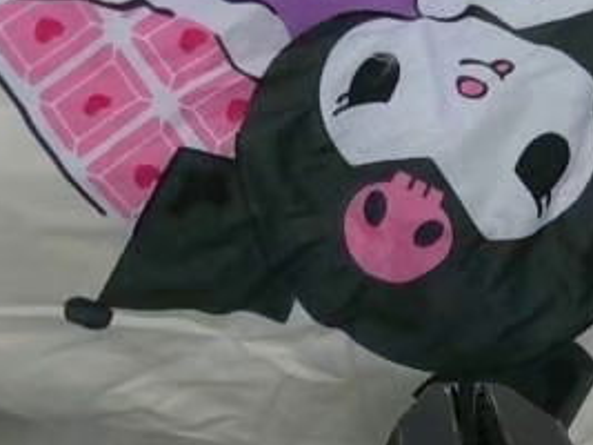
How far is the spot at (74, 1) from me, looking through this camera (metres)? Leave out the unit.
0.307
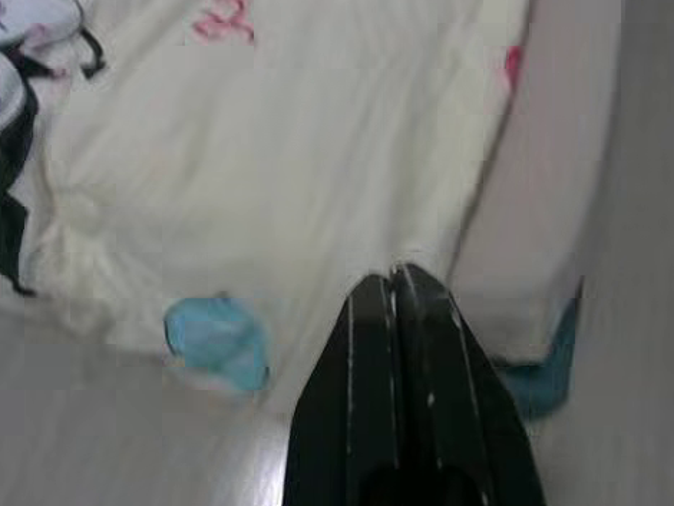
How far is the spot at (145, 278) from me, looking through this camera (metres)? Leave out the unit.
0.459
